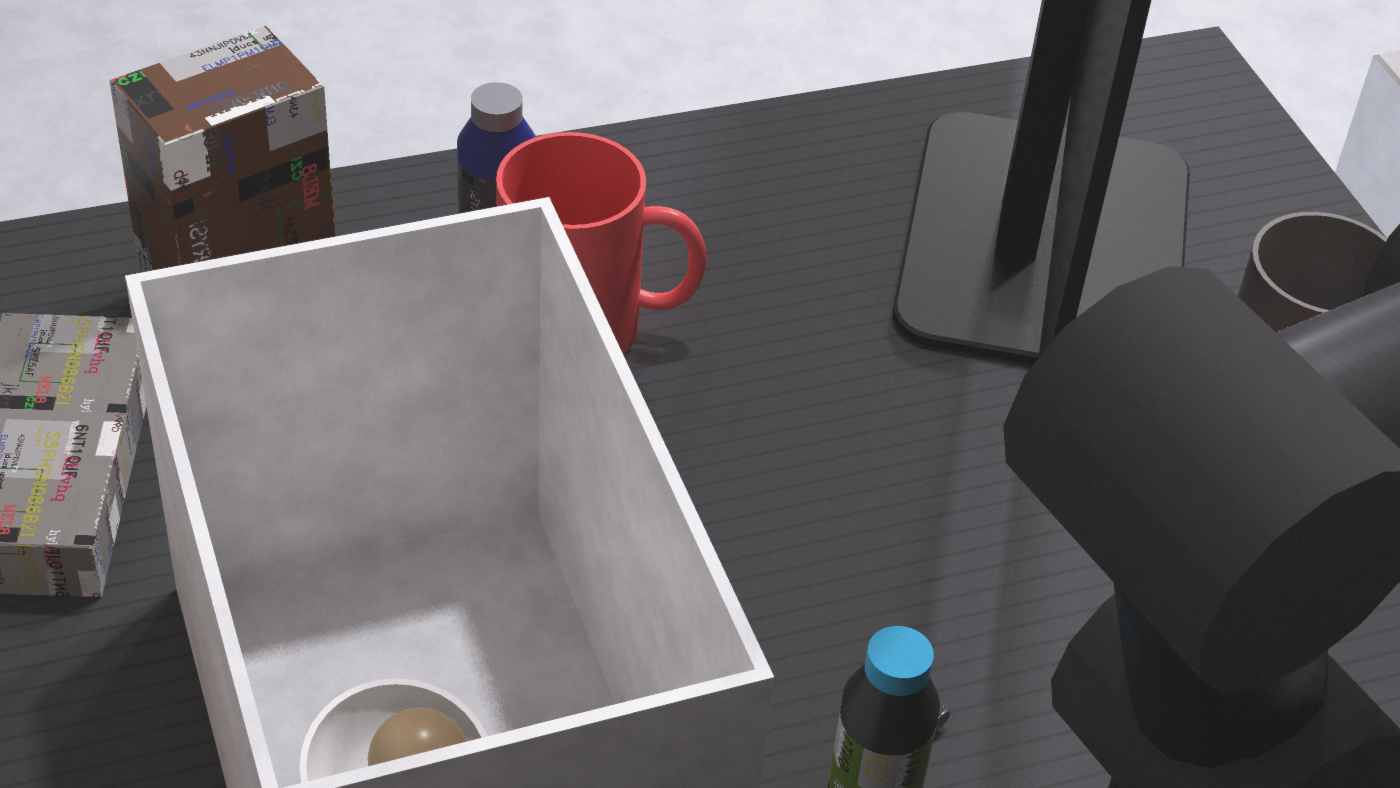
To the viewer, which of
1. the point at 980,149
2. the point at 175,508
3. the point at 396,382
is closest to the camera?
the point at 175,508

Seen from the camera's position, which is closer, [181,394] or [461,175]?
[181,394]

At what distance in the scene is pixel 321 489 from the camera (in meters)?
1.169

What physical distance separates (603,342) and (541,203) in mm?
98

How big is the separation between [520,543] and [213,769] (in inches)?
8.09

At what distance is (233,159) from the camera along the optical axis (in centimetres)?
124.0

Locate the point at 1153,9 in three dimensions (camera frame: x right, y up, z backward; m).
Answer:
(0.631, 0.535, -3.189)

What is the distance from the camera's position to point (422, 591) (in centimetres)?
119.6

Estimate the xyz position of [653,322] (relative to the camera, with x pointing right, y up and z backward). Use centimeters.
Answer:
(-2.7, 4.2, -135.5)

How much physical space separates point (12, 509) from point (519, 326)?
28.0 centimetres

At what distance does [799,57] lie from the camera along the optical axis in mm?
3064

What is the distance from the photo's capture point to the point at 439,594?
1.196m

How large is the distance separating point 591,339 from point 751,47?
2080 mm

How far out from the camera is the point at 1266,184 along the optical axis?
1.478 metres

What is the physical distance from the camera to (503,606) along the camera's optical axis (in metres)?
1.192

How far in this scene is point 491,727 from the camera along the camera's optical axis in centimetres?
113.8

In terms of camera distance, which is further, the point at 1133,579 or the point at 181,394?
the point at 181,394
